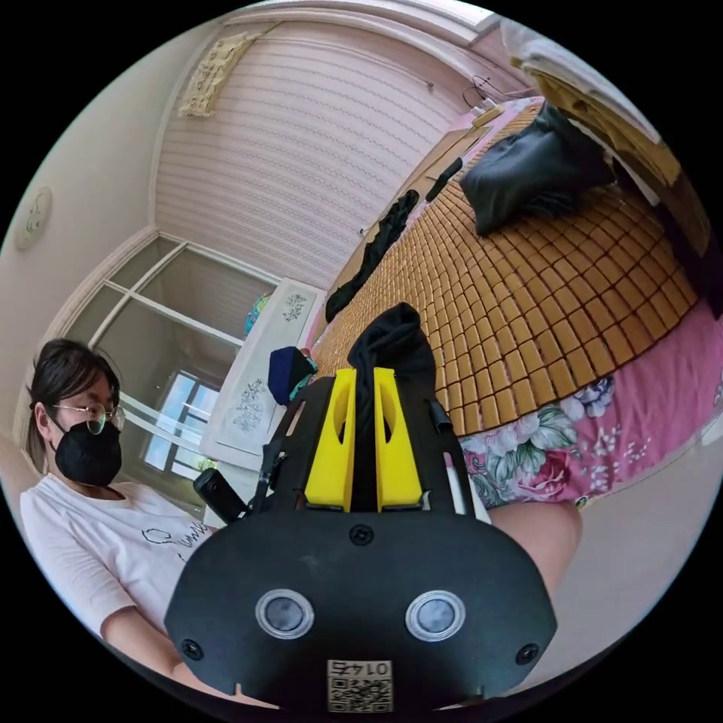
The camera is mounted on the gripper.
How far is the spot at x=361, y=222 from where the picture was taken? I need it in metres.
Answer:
Depth: 1.719 m.
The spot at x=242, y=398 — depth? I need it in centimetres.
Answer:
The camera is 154.9 cm from the spot at x=242, y=398.
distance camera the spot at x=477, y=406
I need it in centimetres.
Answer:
Approximately 24.1 cm.
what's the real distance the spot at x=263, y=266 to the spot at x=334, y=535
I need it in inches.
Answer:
Close to 107.0 in.
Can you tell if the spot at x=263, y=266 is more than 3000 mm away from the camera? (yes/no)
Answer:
No
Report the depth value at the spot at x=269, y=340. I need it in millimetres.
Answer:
Depth: 1890 mm.
